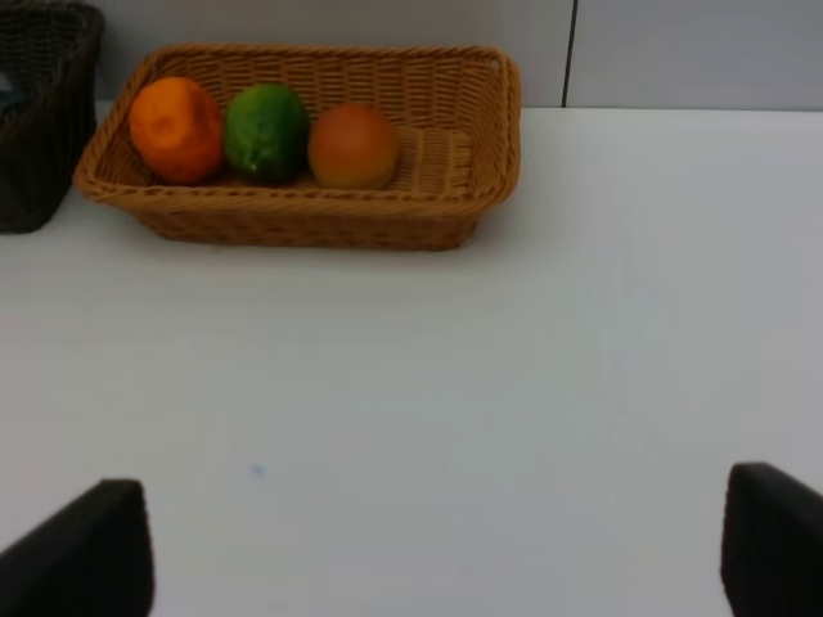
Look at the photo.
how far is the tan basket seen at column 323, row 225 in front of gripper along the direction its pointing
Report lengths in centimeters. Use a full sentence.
Projected onto the approach axis, the distance from the fingertips to the tan basket seen at column 323, row 225 comes to 40.5 centimeters.
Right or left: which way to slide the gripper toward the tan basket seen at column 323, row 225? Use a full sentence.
The tan basket seen at column 323, row 225 is positioned to the gripper's left.
